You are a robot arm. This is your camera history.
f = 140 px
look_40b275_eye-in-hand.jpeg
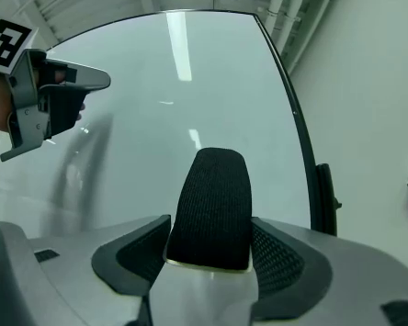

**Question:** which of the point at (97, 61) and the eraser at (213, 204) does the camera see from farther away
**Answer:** the point at (97, 61)

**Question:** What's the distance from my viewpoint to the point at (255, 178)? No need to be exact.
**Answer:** 17 cm

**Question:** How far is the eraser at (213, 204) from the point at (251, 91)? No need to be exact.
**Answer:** 21 cm

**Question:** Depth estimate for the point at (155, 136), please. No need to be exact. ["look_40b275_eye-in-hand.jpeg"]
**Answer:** 19 cm

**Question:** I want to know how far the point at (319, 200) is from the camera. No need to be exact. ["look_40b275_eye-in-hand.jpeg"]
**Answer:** 16 cm

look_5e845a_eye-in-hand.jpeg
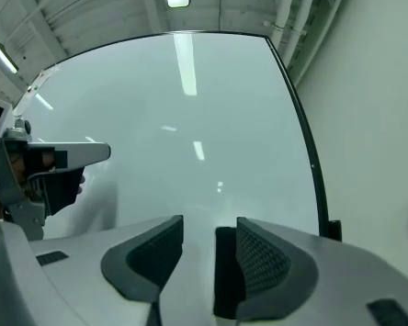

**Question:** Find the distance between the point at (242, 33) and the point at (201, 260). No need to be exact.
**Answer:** 64 cm

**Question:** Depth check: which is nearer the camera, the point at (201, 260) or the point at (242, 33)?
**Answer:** the point at (201, 260)

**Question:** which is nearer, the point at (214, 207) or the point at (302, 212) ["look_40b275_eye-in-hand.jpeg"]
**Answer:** the point at (214, 207)

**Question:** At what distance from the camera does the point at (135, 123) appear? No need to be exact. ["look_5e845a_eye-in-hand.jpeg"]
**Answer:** 25 cm

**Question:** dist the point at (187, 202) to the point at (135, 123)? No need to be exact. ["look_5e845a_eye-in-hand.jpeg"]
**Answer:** 18 cm

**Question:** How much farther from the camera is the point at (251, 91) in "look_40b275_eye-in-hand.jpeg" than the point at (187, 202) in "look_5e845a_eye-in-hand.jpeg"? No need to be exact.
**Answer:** 3 cm

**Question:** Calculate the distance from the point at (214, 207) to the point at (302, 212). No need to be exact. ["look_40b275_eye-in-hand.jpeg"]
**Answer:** 13 cm

